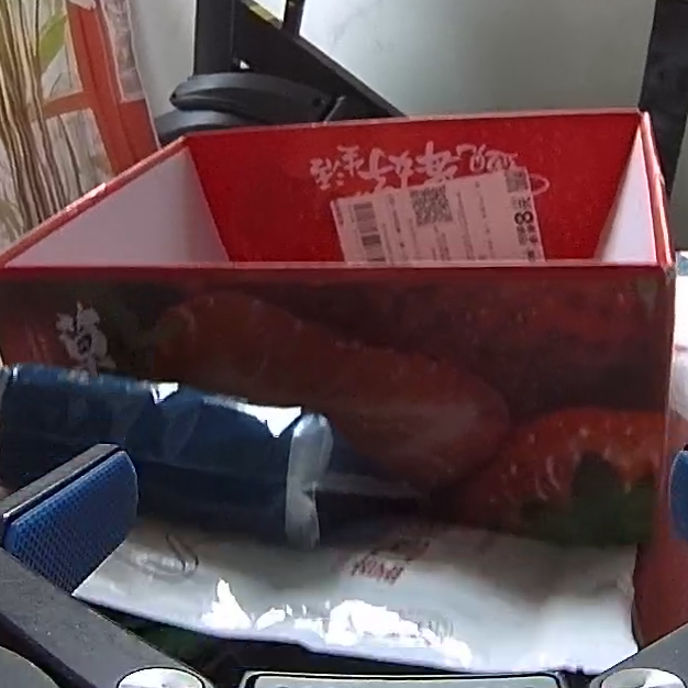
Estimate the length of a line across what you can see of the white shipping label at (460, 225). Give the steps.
Real span ≈ 12.8 cm
Edges: (341, 245), (535, 213)
Span in pixels = √((535 - 341)² + (245 - 213)²) = 197 px
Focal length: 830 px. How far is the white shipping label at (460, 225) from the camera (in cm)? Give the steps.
Distance from the camera = focal length × real span / span in pixels = 830 × 12.8 / 197 = 53.9 cm
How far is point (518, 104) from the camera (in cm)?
125.7
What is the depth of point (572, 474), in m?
0.309
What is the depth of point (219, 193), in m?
0.550
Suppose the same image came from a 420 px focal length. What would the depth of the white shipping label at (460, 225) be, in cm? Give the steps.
Distance from the camera = focal length × real span / span in pixels = 420 × 12.8 / 197 = 27.3 cm
